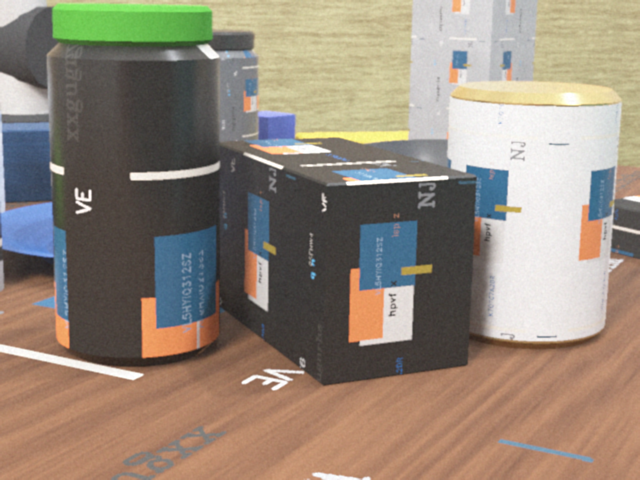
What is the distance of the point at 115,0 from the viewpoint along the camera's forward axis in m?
3.007

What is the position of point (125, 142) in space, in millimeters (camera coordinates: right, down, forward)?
(-74, -37, 424)

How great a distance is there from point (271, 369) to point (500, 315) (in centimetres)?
10.3

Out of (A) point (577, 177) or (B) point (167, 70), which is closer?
(B) point (167, 70)

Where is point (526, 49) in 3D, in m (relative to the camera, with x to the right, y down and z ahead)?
(0.161, -0.149, 0.872)

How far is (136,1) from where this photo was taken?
3031 mm

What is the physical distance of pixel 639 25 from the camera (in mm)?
3719

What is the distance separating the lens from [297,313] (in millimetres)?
449

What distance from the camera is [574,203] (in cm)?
46.6

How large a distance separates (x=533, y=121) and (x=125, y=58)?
0.546 ft

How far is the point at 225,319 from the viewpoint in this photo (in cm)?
51.8

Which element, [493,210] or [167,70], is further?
[493,210]

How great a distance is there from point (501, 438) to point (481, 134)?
14.1cm

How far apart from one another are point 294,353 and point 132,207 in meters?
0.089

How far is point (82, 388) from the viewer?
42.5cm

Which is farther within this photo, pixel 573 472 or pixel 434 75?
pixel 434 75

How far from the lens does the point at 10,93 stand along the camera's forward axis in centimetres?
102.6
